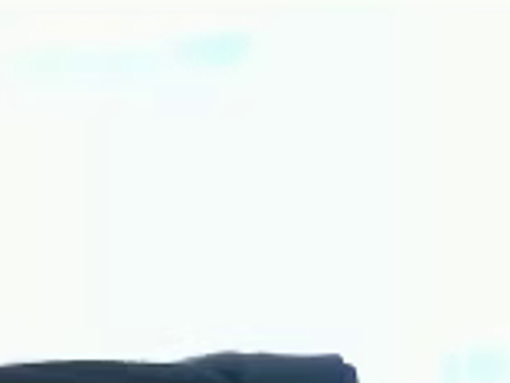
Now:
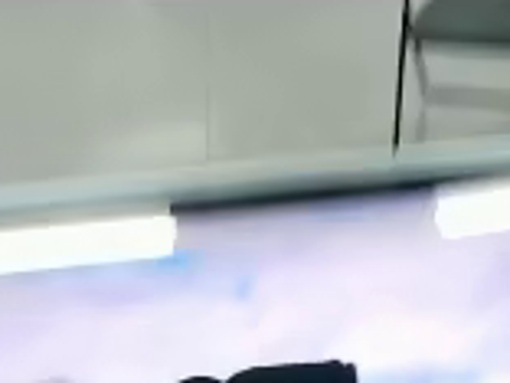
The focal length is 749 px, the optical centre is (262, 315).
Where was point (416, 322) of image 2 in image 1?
[506, 202]
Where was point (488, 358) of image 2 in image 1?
out of view
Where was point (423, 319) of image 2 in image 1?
out of view
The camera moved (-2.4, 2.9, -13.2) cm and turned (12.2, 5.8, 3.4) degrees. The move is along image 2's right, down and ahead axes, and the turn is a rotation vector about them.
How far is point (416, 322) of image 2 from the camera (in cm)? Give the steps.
Same point in image 1: (506, 202)
Lens distortion: small
With the camera's turn undone = (506, 202) rotated by (-12.2, -5.8, -3.4) degrees = (420, 352)
Disparity in y = 352 − 322 = 30 px
Pixels from centre = 352 − 315 = 37 px
Depth = (focal length × move down − pixels from centre × move ahead) / disparity = (749 × 2.9 − 37 × (-13.2)) / 30 = (2172.1 − (-488.4)) / 30 = 2660.5 / 30 = 88.7 cm
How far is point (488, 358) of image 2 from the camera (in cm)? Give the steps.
Same point in image 1: out of view, so can't triangulate
Depth ≈ 84.1 cm
